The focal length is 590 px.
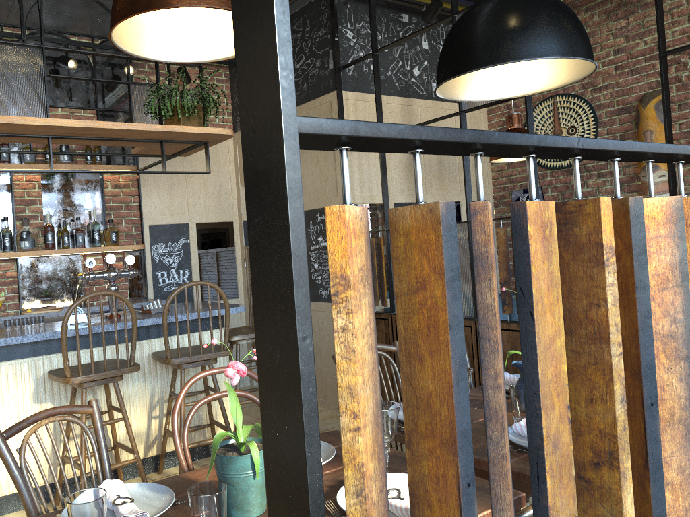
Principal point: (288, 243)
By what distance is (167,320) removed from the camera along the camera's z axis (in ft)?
11.2

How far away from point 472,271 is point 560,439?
125 inches

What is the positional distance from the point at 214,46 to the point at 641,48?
4.09 meters

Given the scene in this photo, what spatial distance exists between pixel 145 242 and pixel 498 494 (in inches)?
203

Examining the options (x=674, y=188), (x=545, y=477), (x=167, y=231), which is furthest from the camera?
(x=167, y=231)

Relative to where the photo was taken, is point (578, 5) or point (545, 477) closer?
point (545, 477)

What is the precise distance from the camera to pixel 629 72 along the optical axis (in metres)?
4.45

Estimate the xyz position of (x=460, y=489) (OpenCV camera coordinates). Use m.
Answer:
(0.12, 0.17, 0.42)

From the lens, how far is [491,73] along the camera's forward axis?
2.30 metres

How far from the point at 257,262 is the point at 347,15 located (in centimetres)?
467

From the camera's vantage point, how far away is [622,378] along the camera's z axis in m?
0.55

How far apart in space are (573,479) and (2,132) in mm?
3573

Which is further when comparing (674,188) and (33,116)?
(33,116)

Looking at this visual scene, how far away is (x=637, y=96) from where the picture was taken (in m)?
4.41

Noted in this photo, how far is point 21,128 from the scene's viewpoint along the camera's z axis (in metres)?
3.38

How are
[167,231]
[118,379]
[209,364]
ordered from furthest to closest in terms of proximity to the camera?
[167,231]
[209,364]
[118,379]

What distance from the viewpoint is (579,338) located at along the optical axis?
1.88ft

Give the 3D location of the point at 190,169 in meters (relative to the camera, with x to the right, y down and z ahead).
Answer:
(-0.94, -0.71, 5.68)

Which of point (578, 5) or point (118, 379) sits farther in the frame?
point (578, 5)

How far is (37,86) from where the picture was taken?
142 inches

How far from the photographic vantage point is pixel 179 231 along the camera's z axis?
5.60 metres

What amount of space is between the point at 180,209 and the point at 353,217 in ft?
17.5

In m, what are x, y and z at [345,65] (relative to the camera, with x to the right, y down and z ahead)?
(0.42, -1.33, 4.44)
